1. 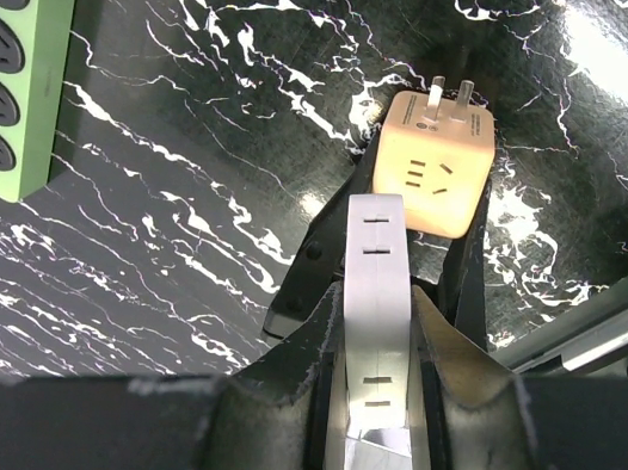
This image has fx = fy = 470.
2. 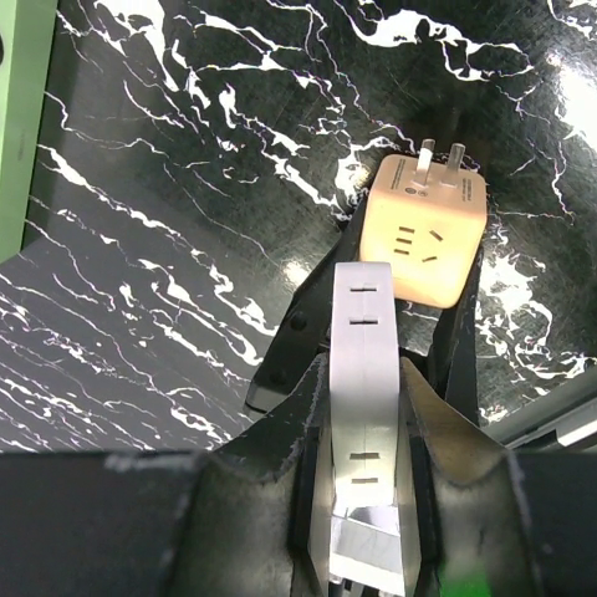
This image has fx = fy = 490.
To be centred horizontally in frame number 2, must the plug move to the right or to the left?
left
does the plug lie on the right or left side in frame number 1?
right
